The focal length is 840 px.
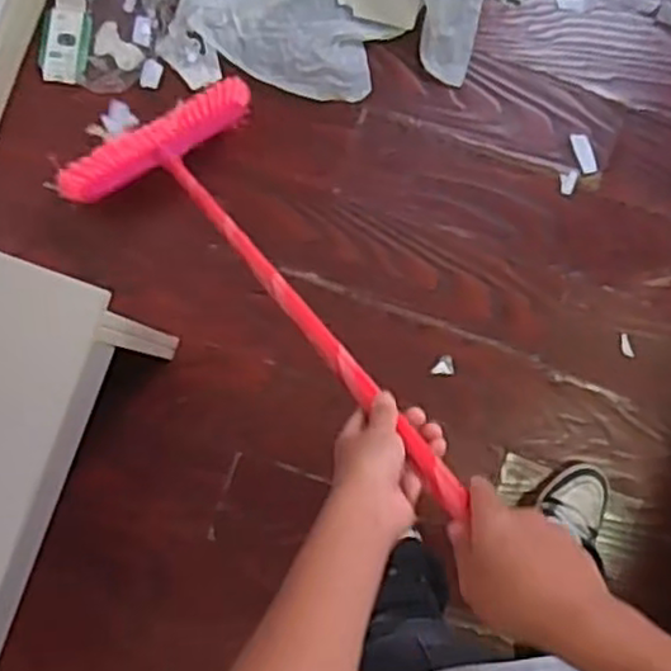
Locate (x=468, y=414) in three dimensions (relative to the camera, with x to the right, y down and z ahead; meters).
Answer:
(0.212, 0.126, 1.337)

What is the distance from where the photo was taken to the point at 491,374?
4.432 feet

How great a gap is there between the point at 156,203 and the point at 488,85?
1.882 ft

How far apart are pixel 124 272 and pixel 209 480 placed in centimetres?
36.3

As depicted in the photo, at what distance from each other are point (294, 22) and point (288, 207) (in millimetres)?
308

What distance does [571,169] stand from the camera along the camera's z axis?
137.3 cm

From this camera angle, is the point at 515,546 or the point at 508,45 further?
the point at 508,45

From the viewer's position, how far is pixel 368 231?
1.35 metres

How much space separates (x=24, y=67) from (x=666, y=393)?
46.03 inches

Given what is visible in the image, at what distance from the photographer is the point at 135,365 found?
1.32 m

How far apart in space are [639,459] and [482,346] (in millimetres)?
308

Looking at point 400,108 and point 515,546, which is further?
point 400,108

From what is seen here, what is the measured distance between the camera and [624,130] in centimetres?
135.1

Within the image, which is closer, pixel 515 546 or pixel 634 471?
pixel 515 546

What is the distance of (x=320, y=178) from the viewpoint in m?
1.36

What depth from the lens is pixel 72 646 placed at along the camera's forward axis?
4.354 ft

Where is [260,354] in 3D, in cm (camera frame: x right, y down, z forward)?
(-12.0, 3.1, 134.1)

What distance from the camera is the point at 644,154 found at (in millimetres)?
1352

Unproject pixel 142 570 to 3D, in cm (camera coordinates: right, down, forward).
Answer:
(-31.6, 38.5, 135.4)

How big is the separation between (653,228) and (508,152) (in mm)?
264

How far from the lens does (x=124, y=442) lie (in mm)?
1332
